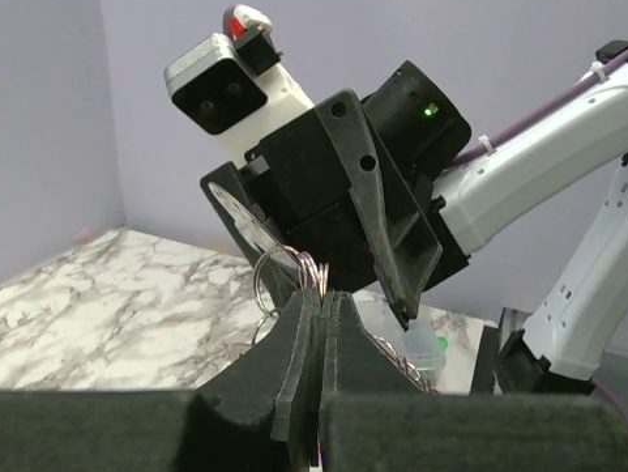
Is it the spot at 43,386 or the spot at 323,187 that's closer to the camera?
spot at 323,187
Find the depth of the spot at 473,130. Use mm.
727
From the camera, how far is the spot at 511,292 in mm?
797
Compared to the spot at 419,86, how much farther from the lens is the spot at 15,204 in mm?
488
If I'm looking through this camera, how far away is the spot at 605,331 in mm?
428
